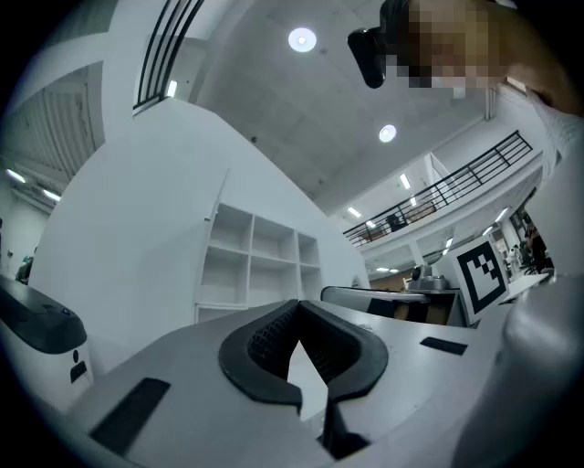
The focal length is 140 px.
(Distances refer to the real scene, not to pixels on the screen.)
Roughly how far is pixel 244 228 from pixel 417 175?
18.556 ft

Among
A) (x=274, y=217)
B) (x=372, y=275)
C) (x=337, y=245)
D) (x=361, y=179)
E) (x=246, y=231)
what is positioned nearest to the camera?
(x=246, y=231)

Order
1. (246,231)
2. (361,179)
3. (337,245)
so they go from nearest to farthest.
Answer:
(246,231)
(337,245)
(361,179)

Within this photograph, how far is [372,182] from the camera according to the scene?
394.3 centimetres

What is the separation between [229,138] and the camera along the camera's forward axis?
1588mm

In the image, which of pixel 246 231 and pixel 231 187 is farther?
pixel 231 187

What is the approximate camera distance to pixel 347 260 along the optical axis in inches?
86.77

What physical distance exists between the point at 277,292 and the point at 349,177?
15.589 feet

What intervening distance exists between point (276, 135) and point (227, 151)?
263.4 centimetres

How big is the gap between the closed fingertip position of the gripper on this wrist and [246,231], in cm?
97.6

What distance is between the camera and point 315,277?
125.4cm

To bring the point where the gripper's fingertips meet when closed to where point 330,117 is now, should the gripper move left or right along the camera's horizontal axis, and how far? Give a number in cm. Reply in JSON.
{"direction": "right", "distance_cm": 96.2}

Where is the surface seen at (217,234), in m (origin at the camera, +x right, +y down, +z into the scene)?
(-0.597, 0.011, 0.981)

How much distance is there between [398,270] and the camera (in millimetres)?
5241

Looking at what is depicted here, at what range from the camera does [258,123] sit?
9.901 feet

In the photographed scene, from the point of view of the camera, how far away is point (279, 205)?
1696 millimetres

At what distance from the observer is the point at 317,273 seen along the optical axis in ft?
4.110

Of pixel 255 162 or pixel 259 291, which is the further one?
pixel 255 162

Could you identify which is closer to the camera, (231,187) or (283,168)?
(231,187)

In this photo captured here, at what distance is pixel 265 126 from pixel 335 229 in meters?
3.267

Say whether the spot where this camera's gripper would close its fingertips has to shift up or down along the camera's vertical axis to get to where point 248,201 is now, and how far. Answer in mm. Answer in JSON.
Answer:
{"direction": "up", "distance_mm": 381}

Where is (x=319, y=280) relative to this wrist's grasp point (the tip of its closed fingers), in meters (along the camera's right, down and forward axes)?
(0.218, 0.377, 1.100)

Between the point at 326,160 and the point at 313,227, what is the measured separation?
11.002 feet

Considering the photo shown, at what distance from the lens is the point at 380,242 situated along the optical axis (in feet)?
12.554

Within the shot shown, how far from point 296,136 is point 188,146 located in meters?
3.250

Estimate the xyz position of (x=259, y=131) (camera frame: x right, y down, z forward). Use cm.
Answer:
(-96.3, -276.9, 318.8)

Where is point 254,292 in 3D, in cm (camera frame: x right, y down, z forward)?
(-31.8, 45.9, 99.9)
